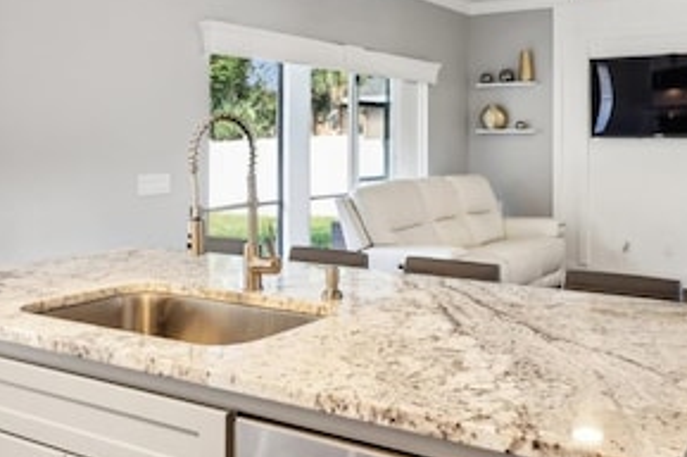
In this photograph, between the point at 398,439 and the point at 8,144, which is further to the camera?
the point at 8,144

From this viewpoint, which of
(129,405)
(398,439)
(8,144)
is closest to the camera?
(398,439)

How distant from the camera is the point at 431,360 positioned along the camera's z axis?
4.51 ft

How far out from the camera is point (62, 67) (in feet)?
12.0

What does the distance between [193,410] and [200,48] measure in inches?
127

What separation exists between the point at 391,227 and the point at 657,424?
158 inches

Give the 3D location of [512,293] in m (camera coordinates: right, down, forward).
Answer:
(0.46, 0.17, 1.92)

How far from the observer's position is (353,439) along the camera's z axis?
48.3 inches

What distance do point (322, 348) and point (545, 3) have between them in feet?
19.2

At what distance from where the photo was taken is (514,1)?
260 inches

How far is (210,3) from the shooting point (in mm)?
4317

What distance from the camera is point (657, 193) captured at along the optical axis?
20.0 feet

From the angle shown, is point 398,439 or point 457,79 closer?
point 398,439

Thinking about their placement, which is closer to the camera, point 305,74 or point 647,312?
point 647,312

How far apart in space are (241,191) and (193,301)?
9.20ft

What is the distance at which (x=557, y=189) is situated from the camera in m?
6.62

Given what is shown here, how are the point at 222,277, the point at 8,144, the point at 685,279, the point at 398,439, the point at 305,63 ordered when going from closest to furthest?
the point at 398,439 < the point at 222,277 < the point at 8,144 < the point at 305,63 < the point at 685,279

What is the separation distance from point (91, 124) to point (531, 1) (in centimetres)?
438

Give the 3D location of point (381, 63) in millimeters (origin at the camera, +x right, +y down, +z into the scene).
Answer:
(320, -1336, 5712)

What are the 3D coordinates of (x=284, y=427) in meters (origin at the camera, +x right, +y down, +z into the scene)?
(-0.09, 0.33, 1.31)

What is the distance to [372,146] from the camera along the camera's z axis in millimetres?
6147

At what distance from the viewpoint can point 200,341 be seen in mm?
2104

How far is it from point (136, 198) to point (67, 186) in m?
0.40
